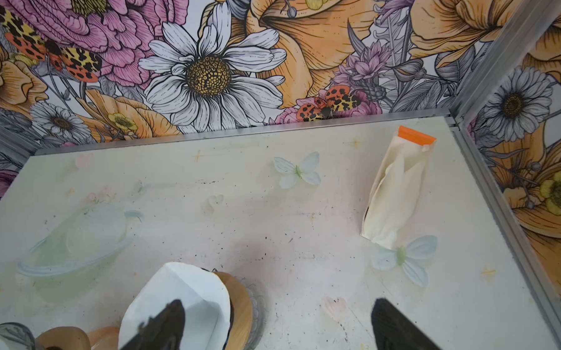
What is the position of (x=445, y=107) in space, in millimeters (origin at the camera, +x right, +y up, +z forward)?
(400, 151, 526)

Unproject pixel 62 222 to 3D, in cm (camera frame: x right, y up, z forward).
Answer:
(-50.5, -10.4, 47.5)

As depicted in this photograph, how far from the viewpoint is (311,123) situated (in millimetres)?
550

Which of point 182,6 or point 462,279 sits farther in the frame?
point 182,6

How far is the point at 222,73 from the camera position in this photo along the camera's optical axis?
0.460 metres

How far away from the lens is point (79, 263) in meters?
0.415

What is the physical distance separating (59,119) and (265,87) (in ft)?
1.824

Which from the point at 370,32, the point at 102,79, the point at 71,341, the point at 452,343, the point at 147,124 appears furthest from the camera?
the point at 147,124

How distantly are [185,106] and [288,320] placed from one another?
1.615 feet

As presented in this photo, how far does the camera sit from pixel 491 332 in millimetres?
283

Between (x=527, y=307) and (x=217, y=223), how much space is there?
1.675 ft

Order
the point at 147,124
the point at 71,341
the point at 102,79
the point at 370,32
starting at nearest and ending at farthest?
the point at 71,341 < the point at 370,32 < the point at 102,79 < the point at 147,124

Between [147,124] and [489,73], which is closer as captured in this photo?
[489,73]

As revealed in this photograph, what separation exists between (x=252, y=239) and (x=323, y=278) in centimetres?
14.4

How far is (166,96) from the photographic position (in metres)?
0.506

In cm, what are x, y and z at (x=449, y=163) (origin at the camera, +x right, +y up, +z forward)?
(33.9, 2.0, 42.7)

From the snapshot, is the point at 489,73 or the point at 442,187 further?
the point at 489,73

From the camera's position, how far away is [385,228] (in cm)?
33.0

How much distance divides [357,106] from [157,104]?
490 mm

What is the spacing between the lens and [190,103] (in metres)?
0.520

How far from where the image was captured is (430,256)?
0.343m

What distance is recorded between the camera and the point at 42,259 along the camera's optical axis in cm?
43.1

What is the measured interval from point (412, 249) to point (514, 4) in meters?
0.409
